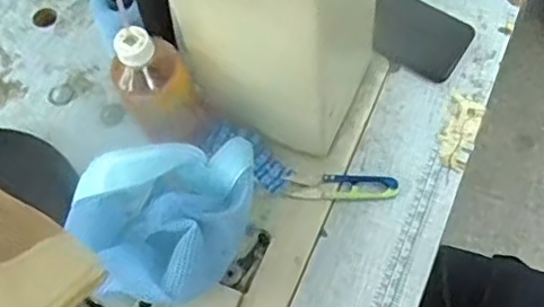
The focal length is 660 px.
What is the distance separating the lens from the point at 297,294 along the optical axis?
658 millimetres

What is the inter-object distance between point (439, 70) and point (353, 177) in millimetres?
171

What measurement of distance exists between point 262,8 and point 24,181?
351mm

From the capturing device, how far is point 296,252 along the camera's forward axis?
67.2 centimetres

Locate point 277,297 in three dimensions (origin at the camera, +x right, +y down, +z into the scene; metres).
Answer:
(0.005, 0.140, 0.652)

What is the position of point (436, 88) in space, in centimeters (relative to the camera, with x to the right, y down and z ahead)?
(18.8, -7.4, 74.6)

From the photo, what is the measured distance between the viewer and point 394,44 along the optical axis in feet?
2.492

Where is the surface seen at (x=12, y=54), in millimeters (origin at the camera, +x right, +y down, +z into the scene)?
(-304, -117, 796)

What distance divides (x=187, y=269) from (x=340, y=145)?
0.216 m

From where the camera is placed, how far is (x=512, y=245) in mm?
1434

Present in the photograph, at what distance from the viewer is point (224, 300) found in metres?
0.650

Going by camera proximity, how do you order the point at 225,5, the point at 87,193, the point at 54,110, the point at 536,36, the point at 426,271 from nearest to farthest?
the point at 225,5 → the point at 87,193 → the point at 426,271 → the point at 54,110 → the point at 536,36

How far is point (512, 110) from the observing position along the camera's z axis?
1.506m

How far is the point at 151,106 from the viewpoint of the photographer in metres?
0.613

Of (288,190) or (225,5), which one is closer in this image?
(225,5)

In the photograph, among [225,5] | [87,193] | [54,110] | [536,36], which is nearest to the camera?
[225,5]

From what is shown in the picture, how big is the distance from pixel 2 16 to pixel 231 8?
417 millimetres

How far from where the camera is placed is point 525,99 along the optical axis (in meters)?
1.513

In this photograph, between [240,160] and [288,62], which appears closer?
[288,62]

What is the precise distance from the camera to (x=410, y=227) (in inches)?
26.73

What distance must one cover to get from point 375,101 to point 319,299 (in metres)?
0.235

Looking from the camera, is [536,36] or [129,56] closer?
[129,56]

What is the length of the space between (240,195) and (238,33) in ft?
0.528
